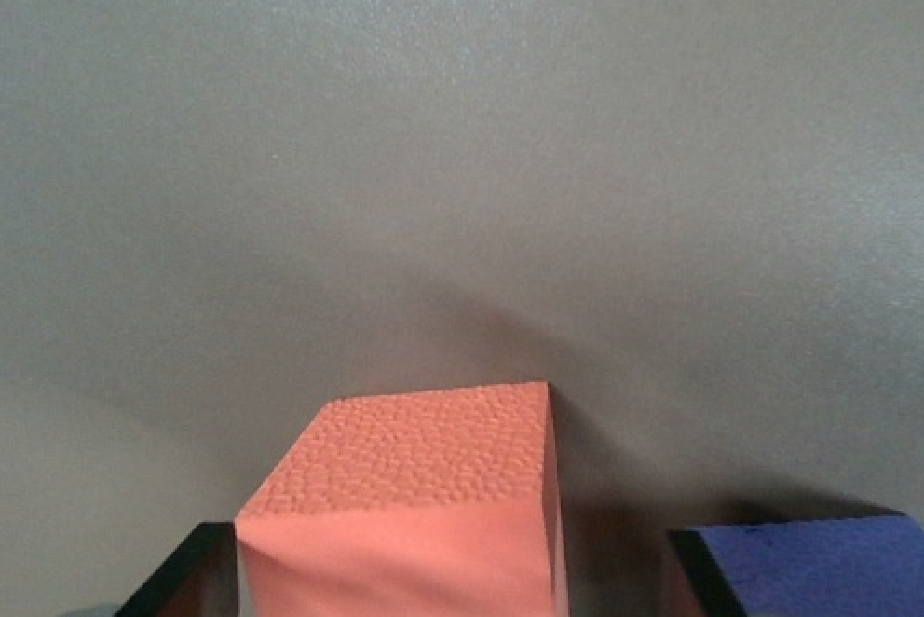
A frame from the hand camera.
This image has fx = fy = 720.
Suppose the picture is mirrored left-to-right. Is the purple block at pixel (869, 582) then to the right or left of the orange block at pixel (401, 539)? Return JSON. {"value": "left"}
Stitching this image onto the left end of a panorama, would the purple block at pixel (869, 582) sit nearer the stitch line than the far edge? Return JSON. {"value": "yes"}
